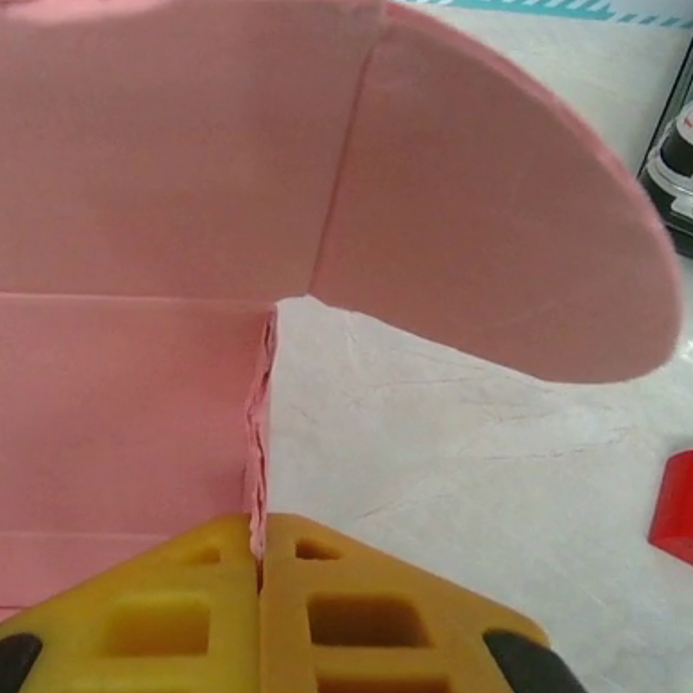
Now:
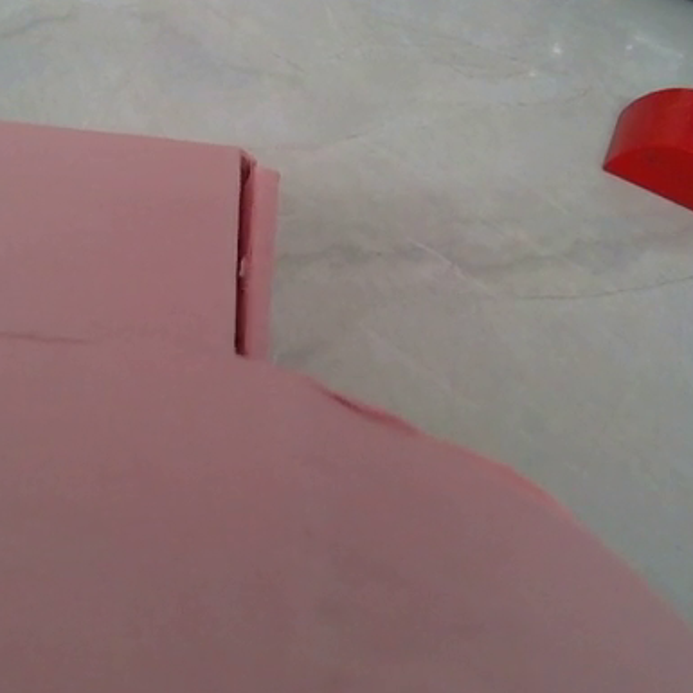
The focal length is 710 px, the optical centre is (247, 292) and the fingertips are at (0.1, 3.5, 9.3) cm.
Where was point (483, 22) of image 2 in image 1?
[516, 339]
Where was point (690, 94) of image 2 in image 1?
out of view
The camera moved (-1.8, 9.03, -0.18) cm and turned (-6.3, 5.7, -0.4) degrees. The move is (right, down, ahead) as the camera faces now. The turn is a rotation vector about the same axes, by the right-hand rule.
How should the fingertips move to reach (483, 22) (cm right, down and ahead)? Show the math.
Same point in image 1: (516, 339)
Lens distortion: small
Without the rotation = (516, 339) rotated by (6.3, -5.7, 0.4) degrees = (438, 262)
Disparity in y = 262 − 22 = 240 px
Pixels from centre = 262 − 292 = -30 px
Depth = (focal length × move down − pixels from centre × move ahead) ÷ disparity = (710 × 9.03 − (-30) × (-0.18)) ÷ 240 = (6411.3 − 5.4) ÷ 240 = 6405.9 ÷ 240 = 26.7 cm
Right of the camera = (x − centre x) × depth ÷ focal length = (483 − 247) × 26.7 ÷ 710 = 8.9 cm
Down from the camera = (y − centre y) × depth ÷ focal length = (22 − 292) × 26.7 ÷ 710 = -10.2 cm
From the fingertips = (right, down, depth) − fingertips = (8.9, -10.2, 26.7) − (0.1, 3.5, 9.3) = (8.8, -13.7, 17.4) cm
Is that point where the fingertips would close? no
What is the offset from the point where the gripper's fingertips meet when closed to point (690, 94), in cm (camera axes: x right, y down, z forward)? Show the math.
Same point in image 1: out of view, so can't triangulate
Estimated depth ≈ 22.2 cm
Right of the camera ≈ 14.0 cm
Down from the camera ≈ -6.3 cm
From the fingertips = (right, down, depth) − fingertips = (14.0, -6.3, 22.2) − (0.1, 3.5, 9.3) = (13.9, -9.8, 12.9) cm
Is that point where the fingertips would close? no
